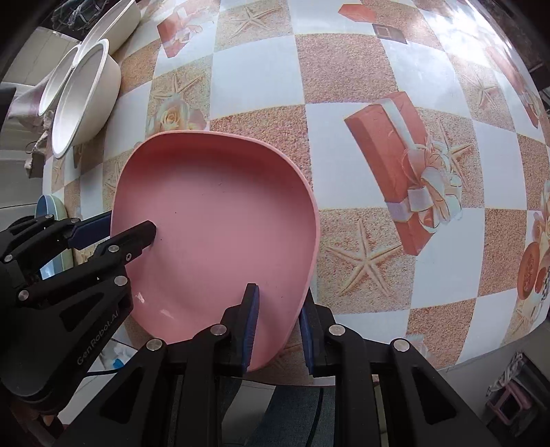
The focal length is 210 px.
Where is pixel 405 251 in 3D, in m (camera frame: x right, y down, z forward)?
(0.080, 0.011, 0.116)

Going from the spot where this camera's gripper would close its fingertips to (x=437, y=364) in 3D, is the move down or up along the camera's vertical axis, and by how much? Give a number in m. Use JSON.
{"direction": "down", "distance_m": 0.074}

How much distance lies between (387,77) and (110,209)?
10.21 inches

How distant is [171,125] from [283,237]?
126 millimetres

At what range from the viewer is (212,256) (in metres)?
0.12

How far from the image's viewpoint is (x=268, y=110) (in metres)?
0.12

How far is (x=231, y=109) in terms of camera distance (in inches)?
4.96

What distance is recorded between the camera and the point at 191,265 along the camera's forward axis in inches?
4.69

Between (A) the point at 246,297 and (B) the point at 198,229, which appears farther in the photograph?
(B) the point at 198,229

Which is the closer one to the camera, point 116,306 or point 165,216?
point 116,306

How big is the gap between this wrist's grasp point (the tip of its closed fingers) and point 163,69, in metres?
0.22

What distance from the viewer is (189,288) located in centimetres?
12.1

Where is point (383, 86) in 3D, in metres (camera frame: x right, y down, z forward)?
(0.071, -0.100, 0.105)

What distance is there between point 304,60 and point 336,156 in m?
0.08

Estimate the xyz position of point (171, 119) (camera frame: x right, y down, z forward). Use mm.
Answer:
(-84, -91, 135)

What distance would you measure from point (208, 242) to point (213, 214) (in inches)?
0.63

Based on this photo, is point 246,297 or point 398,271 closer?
point 246,297

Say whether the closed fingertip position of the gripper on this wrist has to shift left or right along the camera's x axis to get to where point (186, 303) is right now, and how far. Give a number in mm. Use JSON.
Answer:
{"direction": "left", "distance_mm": 59}

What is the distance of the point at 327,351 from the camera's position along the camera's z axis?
0.219 feet

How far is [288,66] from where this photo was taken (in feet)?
0.38

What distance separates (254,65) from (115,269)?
0.534 feet

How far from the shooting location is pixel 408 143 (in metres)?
0.11

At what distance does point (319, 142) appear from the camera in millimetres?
119

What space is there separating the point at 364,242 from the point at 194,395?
0.12 metres

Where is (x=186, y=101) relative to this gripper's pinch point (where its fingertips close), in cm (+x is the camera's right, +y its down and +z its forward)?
(-7.2, -13.9, 0.2)
